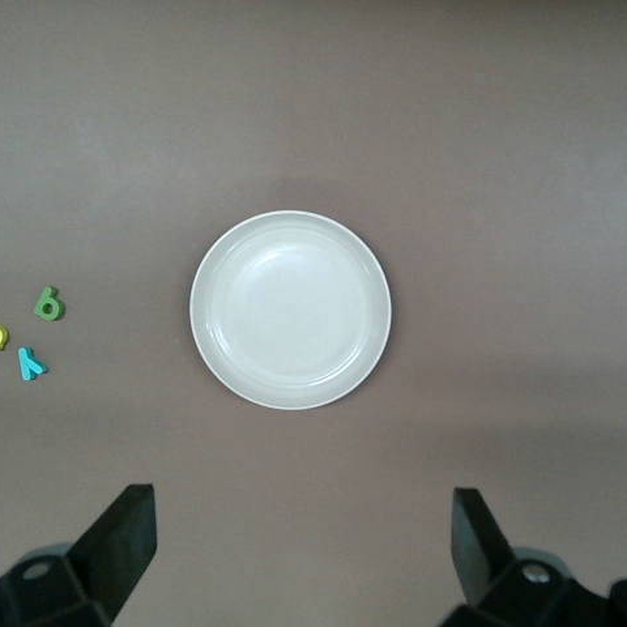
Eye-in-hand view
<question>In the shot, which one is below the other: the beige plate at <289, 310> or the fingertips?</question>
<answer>the fingertips</answer>
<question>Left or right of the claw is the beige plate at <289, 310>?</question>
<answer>left</answer>
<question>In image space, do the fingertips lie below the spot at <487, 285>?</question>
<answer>yes</answer>
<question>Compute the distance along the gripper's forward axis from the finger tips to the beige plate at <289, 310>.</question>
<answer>362 millimeters</answer>
